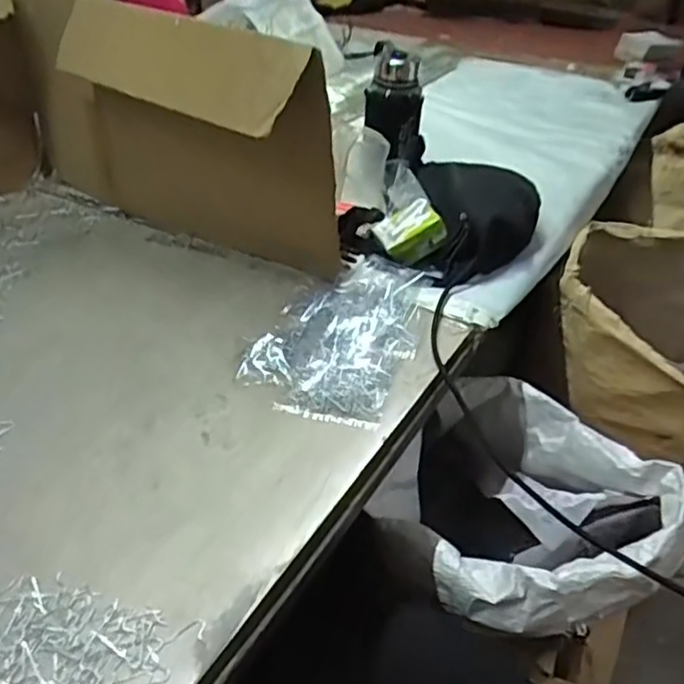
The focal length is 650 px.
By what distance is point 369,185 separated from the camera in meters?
0.889

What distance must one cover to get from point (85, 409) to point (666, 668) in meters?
1.137

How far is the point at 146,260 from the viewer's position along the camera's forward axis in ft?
2.587

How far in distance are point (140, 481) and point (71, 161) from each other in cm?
60.2

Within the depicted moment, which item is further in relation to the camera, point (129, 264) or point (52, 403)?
point (129, 264)

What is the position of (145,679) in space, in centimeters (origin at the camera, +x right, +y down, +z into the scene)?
(-11.7, 20.0, 38.6)

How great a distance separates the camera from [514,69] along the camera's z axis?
1.675 meters

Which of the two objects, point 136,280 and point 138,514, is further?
point 136,280

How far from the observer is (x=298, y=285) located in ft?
2.407

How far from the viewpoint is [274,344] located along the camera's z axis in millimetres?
634

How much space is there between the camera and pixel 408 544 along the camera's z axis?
636 mm

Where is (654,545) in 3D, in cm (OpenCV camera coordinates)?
(27.4, 17.9, 57.1)

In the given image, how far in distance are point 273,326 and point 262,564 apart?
28.5 cm

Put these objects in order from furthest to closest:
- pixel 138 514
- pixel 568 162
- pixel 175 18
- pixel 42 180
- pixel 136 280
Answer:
1. pixel 568 162
2. pixel 42 180
3. pixel 136 280
4. pixel 175 18
5. pixel 138 514

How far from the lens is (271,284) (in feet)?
2.462

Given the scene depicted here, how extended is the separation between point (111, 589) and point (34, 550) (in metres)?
0.070

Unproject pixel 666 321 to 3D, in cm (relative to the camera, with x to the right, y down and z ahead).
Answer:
(52.0, -3.3, 104.4)

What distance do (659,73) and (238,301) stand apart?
66.22 inches

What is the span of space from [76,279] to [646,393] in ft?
2.297

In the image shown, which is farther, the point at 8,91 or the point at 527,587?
the point at 8,91

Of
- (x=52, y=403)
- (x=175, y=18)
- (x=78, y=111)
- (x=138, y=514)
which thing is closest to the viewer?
(x=138, y=514)

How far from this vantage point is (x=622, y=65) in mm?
1745

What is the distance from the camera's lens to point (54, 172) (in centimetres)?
98.6
